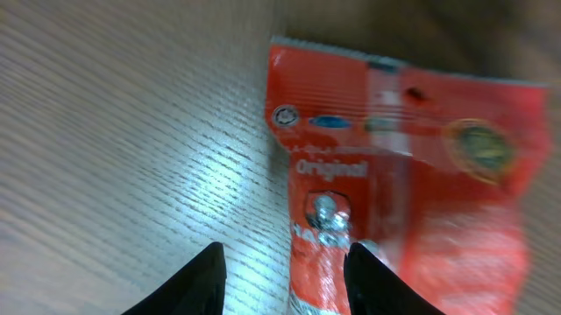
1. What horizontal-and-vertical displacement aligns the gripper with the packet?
right: 49 mm / up: 32 mm
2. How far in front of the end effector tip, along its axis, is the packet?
23 mm
